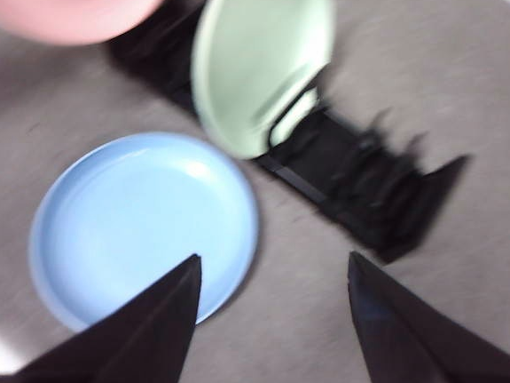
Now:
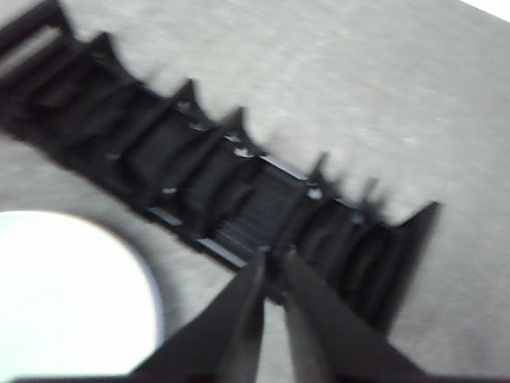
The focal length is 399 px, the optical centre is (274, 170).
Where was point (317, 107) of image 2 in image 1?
[370, 74]
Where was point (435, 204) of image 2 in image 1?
[461, 159]
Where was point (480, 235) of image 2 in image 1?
[490, 189]
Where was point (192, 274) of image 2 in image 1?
[268, 195]
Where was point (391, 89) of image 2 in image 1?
[432, 64]
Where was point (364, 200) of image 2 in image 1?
[404, 152]
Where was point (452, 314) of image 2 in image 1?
[462, 243]
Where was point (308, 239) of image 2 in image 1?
[359, 177]
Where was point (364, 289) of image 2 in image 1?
[400, 216]
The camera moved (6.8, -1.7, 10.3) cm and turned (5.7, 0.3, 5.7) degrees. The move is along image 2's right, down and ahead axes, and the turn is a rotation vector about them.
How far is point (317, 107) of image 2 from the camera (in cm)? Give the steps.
In image 1: (370, 74)
Lens distortion: small
Corrected for the turn = (370, 74) rotated by (-5.7, -0.3, -5.7) degrees = (358, 106)
Shift in x = 358 - 317 = 41 px
Pixels from centre = 358 - 274 = 84 px
Depth = (focal length * move right - pixels from centre * move ahead) / shift = (399 * 6.8 - 84 * 10.3) / 41 = (2713.2 - 865.2) / 41 = 1848 / 41 = 45.1 cm
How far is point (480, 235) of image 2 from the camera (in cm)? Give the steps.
In image 1: (490, 189)
Lens distortion: small
Corrected for the turn = (490, 189) rotated by (-5.7, -0.3, -5.7) degrees = (492, 207)
Shift in y = 207 - 235 = -28 px
Pixels from centre = 207 - 170 = 37 px
Depth = (focal length * move down - pixels from centre * move ahead) / shift = (399 * (-1.7) - 37 * 10.3) / (-28) = (-678.3 - 381.1) / (-28) = -1059.4 / (-28) = 37.8 cm
